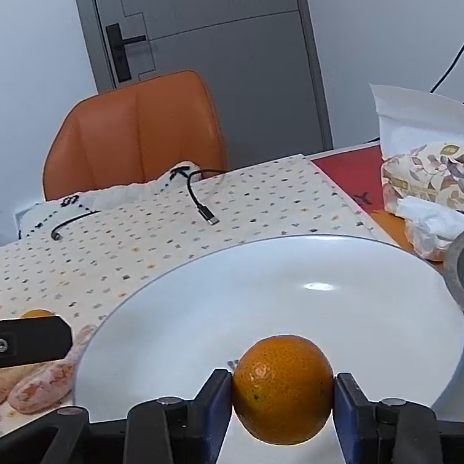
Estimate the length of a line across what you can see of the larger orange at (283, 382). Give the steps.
Physical size: about 3.3 cm
Endpoints: (283, 335), (283, 445)
Size in the image = 445 - 335 = 110 px
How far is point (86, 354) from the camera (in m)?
0.239
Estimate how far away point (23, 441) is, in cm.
7.3
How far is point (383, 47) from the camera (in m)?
1.231
